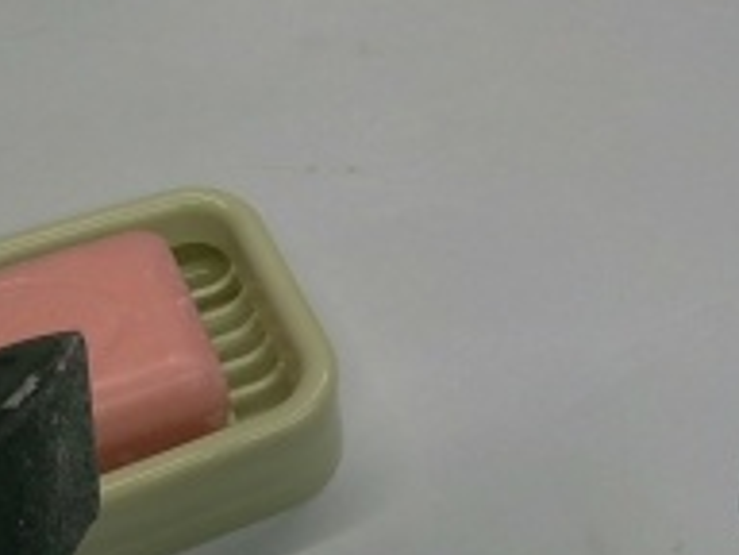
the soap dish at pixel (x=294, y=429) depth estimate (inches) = 7
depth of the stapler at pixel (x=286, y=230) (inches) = can't see any stapler
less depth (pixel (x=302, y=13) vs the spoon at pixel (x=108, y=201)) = no spoon visible
